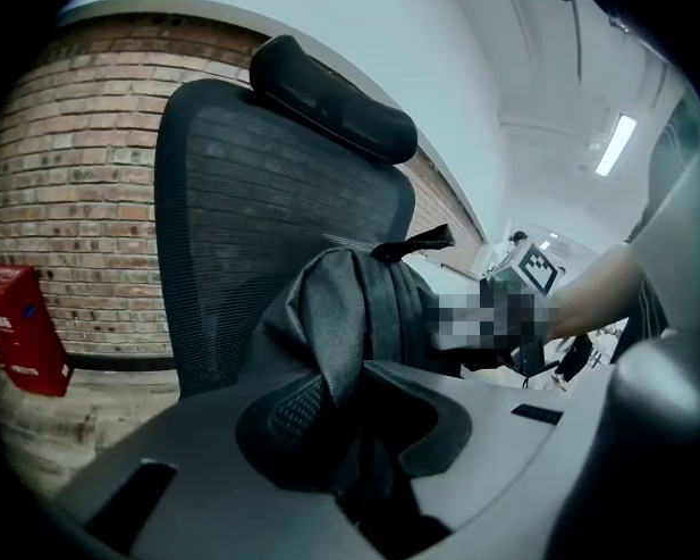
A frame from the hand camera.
**Is the spot at pixel (457, 157) farther from the camera than the spot at pixel (256, 248)? Answer in JSON.**
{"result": true}

**Is the spot at pixel (346, 314) farther from the camera than the spot at pixel (342, 209)? Answer in JSON.**
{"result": false}

**Is the spot at pixel (436, 220) farther from the camera than the spot at pixel (220, 183)? Answer in JSON.**
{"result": true}

